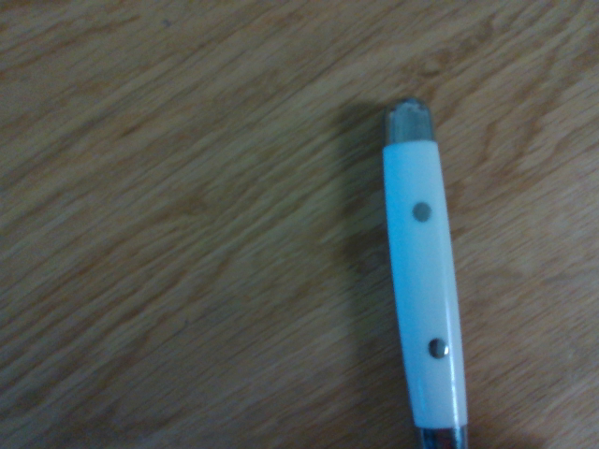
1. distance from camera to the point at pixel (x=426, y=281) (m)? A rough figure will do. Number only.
0.14
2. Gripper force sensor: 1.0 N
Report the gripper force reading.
1.0 N
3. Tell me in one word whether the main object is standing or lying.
Lying
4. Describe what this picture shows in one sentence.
A white handle with two round metal rivets and metallic ends rests on a wood-grain surface, running out of view at the bottom edge.
